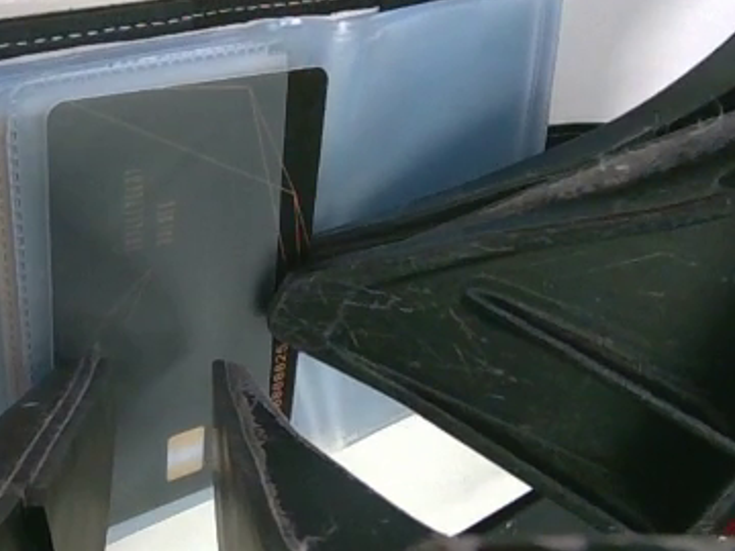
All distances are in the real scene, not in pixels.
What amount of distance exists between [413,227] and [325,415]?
5.2 cm

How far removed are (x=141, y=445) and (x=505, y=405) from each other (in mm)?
67

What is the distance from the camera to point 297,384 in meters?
0.189

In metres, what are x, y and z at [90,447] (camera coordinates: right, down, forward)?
(-0.038, 0.024, 0.119)

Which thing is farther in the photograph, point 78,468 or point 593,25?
point 593,25

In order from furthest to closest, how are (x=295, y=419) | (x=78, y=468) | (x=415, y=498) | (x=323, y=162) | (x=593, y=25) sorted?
(x=415, y=498), (x=593, y=25), (x=295, y=419), (x=323, y=162), (x=78, y=468)

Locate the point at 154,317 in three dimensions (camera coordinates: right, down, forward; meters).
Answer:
(-0.038, 0.007, 0.152)

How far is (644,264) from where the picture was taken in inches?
6.26

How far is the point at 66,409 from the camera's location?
0.357ft

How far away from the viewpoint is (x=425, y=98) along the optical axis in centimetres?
18.2

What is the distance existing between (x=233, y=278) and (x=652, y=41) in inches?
5.76

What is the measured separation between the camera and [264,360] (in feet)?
0.577

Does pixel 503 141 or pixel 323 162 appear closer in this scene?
pixel 323 162

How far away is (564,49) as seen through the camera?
0.226 meters

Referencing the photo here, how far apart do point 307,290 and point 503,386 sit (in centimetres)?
3.9

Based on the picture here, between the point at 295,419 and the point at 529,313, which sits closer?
the point at 529,313

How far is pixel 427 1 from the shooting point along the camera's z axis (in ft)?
0.589

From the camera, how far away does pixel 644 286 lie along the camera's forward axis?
0.160 metres

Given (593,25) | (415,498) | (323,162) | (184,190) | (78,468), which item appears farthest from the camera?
(415,498)

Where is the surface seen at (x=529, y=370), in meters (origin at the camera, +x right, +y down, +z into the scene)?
(0.027, 0.017, 0.166)

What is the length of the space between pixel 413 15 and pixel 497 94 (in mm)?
32

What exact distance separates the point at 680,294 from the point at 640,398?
19mm

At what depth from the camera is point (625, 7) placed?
0.778 feet
